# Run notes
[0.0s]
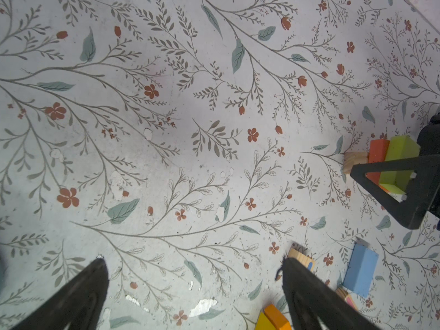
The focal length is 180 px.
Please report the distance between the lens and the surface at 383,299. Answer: The surface at 383,299 has a depth from the camera of 32.6cm.
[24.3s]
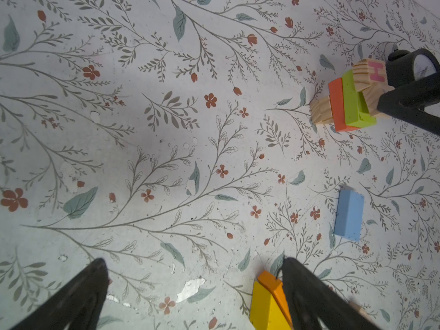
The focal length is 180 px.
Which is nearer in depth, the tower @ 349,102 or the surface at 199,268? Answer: Between the tower @ 349,102 and the surface at 199,268, the lens is nearest to the surface at 199,268.
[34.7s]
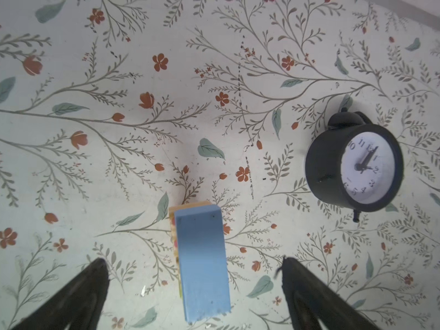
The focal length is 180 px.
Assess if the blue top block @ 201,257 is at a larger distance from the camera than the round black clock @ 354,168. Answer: No
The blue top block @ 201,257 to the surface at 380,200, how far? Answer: The actual distance between the blue top block @ 201,257 and the surface at 380,200 is close to 21.1cm.
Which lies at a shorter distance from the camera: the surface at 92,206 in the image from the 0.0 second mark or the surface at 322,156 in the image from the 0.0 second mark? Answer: In the comparison between the surface at 92,206 in the image from the 0.0 second mark and the surface at 322,156 in the image from the 0.0 second mark, the closer to the camera is the surface at 92,206 in the image from the 0.0 second mark.
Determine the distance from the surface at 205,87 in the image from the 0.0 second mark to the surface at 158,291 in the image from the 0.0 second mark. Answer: The Euclidean distance from the surface at 205,87 in the image from the 0.0 second mark to the surface at 158,291 in the image from the 0.0 second mark measures 21.4cm.
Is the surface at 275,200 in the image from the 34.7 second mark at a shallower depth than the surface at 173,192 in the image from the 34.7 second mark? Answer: No
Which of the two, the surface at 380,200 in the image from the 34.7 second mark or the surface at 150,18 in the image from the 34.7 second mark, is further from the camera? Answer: Of the surface at 380,200 in the image from the 34.7 second mark and the surface at 150,18 in the image from the 34.7 second mark, the more distant from the viewpoint is the surface at 380,200 in the image from the 34.7 second mark.
